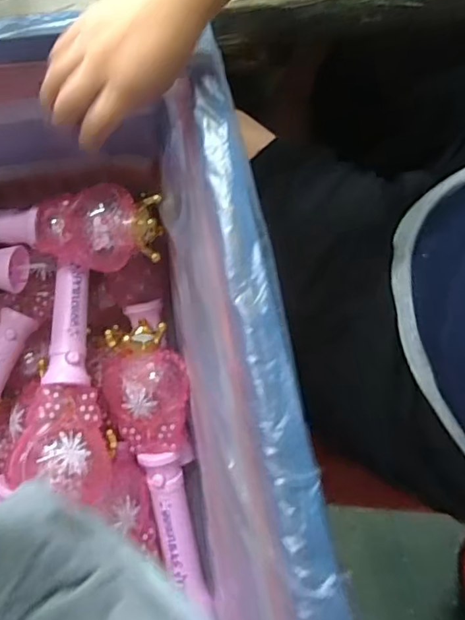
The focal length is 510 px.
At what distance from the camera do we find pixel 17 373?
2.050 ft

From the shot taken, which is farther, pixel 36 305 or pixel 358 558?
pixel 358 558

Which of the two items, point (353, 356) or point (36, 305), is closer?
point (353, 356)

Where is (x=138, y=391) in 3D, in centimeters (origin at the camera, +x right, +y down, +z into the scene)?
(-10.2, 7.5, 56.0)

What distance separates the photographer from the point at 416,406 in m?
0.465

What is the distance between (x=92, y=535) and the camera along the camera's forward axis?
28.2cm

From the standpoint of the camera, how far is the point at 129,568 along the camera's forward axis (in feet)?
0.936

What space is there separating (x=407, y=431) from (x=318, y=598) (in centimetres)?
19.5

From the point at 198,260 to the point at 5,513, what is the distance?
0.692 ft

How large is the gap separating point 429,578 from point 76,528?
89.9 centimetres

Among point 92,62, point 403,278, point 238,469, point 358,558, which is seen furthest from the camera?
point 358,558

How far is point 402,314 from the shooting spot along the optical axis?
0.470 metres

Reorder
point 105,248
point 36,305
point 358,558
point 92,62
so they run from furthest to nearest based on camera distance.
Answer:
point 358,558 > point 36,305 > point 105,248 > point 92,62

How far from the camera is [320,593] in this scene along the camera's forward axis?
12.26 inches

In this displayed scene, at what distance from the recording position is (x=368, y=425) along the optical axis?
48.4 centimetres

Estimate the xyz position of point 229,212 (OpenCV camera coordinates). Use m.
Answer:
(-0.003, -0.066, 0.333)

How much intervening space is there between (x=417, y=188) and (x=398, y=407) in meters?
0.191

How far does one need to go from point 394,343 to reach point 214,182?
21.7cm

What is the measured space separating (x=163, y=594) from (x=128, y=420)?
300 millimetres

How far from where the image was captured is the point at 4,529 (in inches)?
9.98

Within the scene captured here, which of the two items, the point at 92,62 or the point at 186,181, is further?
the point at 186,181

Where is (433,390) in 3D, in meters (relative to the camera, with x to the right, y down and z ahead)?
(0.141, 0.048, 0.452)

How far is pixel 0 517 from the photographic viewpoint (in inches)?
10.10
